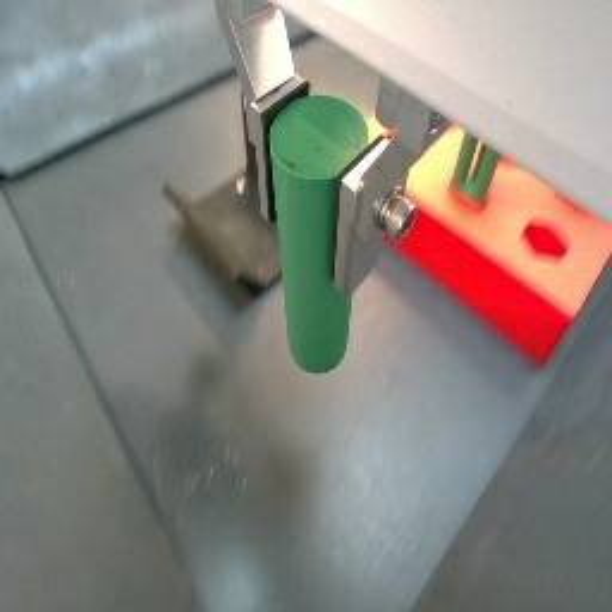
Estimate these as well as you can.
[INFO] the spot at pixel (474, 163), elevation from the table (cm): 6.8
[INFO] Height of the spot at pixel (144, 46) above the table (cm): 4.6
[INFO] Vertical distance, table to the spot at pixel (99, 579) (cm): 4.1
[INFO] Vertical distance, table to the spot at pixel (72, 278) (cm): 0.0
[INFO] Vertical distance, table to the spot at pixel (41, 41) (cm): 7.1
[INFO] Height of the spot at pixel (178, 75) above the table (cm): 1.9
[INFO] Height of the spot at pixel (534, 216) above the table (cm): 4.9
